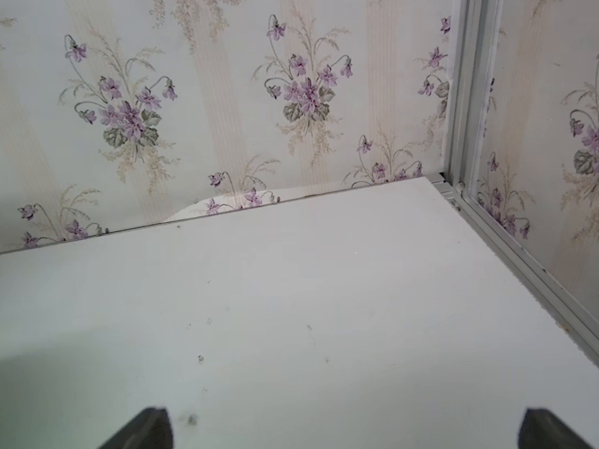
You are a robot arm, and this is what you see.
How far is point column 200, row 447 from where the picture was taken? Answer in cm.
25.4 cm

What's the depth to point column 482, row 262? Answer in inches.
13.9 in

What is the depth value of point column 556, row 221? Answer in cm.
37.6 cm

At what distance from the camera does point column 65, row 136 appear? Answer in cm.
46.2 cm

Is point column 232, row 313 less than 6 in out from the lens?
no

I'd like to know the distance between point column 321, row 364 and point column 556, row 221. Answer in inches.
11.8 in

